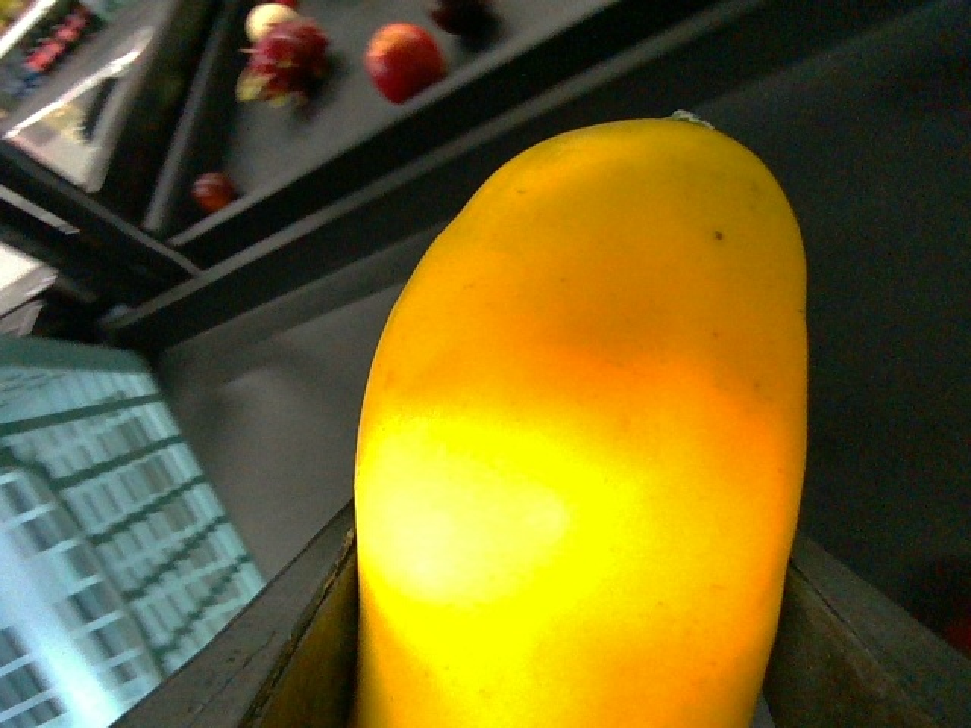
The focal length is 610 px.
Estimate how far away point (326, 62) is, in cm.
96.7
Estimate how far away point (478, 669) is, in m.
0.067
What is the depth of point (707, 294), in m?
0.071
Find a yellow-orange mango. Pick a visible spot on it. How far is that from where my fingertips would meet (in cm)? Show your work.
Where the fingertips would meet: at (533, 507), depth ≈ 10.0 cm
Yellow-orange mango: at (584, 440), depth ≈ 6.6 cm
Forward = object depth − fingertip depth = 6.6 − 10.0 = -3.4 cm
Right of the fingertips ≈ 0.3 cm
Down from the fingertips ≈ -1.5 cm
Straight-line distance = √(forward² + right² + down²) = √((-3.4)² + 0.3² + (-1.5)²) = 3.7 cm
